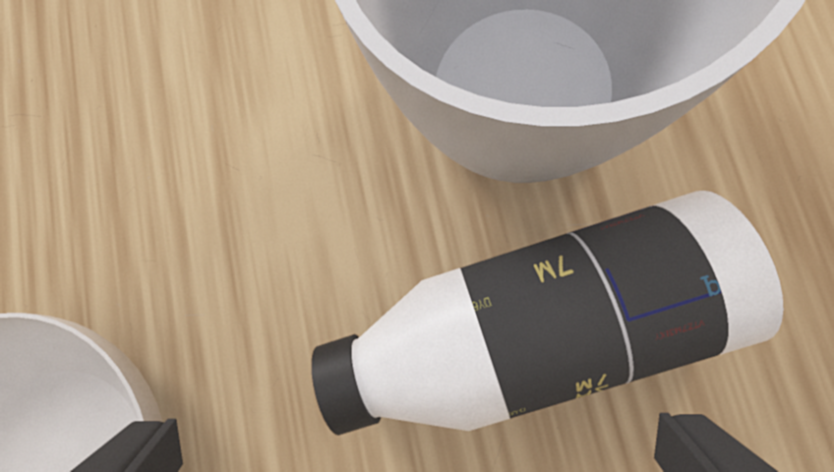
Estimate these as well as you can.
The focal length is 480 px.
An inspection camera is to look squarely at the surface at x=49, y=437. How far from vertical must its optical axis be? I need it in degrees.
0
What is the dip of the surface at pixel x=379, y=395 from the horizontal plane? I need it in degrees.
32
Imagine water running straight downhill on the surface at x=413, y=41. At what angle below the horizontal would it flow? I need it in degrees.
77
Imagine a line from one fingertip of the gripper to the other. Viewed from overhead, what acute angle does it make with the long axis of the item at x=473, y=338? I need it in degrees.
17
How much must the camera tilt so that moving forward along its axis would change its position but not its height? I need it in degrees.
78
